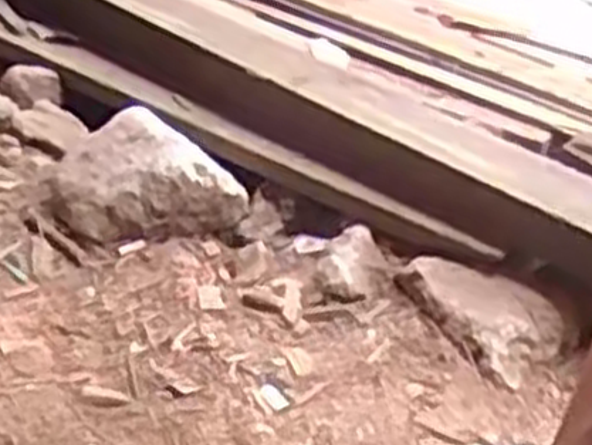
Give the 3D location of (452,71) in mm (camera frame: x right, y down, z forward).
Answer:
(166, -160, 1171)

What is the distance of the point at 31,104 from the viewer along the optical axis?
1.154 metres

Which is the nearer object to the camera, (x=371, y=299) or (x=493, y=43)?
(x=371, y=299)

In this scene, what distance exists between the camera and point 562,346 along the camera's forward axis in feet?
2.904

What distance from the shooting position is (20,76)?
116.0cm

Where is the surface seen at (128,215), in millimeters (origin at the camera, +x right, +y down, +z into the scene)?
(-149, -6, 971)

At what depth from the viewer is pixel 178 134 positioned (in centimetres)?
100.4

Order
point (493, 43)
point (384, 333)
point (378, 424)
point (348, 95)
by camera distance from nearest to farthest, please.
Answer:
point (378, 424), point (384, 333), point (348, 95), point (493, 43)

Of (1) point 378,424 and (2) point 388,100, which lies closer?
(1) point 378,424

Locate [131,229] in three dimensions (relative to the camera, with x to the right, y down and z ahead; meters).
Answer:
(-0.147, 0.006, 0.977)

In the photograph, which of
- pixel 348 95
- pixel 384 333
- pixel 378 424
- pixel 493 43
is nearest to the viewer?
pixel 378 424

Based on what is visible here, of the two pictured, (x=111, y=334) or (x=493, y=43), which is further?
(x=493, y=43)

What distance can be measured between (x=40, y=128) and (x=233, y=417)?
446mm

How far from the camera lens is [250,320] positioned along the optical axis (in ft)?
3.010

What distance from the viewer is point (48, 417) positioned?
815 millimetres

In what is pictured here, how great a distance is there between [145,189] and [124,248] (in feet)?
0.189

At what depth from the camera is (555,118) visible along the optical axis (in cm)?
110.3

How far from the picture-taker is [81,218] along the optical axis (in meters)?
0.984

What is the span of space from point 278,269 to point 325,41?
308 mm

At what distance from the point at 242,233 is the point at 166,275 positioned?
0.271 ft

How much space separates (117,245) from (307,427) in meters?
0.263

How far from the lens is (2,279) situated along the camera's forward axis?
0.947 meters

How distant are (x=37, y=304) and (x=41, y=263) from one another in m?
0.050
